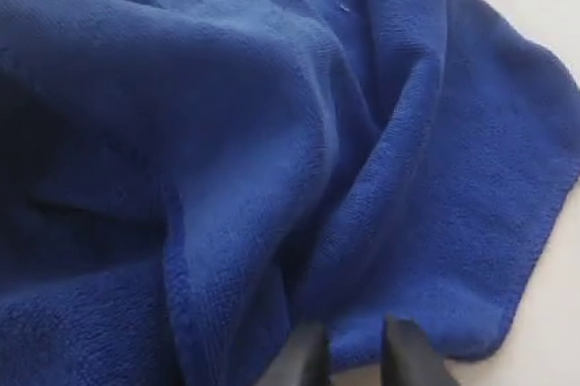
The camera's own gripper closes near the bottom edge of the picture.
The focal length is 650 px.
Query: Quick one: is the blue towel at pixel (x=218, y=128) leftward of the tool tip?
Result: yes
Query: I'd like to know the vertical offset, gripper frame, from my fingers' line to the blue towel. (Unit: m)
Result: 0.022 meters up
